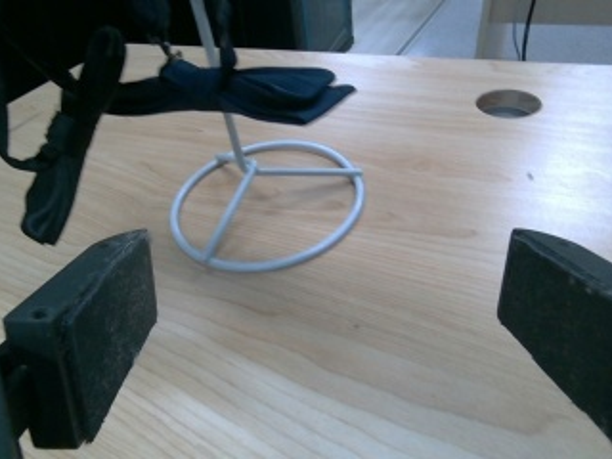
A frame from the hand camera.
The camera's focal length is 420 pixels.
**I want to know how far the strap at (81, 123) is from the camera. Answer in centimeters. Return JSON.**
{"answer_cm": 17.8}

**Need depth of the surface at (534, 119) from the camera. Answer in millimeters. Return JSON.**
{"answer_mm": 325}

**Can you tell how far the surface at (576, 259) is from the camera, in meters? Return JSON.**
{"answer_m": 0.080}

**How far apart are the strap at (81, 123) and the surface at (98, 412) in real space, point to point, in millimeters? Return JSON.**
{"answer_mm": 147}

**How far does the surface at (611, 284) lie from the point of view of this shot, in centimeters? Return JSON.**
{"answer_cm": 7.0}

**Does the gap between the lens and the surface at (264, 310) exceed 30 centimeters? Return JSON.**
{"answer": false}

